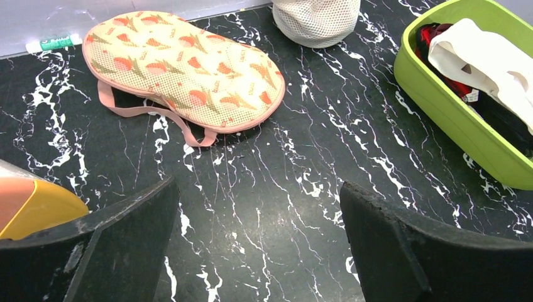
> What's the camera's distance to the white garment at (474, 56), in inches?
15.7 in.
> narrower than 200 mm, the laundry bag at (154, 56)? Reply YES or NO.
YES.
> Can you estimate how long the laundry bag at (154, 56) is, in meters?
0.297 m.
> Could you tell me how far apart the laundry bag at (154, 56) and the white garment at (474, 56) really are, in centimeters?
47.5 cm.
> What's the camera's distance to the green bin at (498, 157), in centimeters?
40.5 cm.
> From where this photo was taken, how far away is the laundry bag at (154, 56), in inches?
15.7 in.
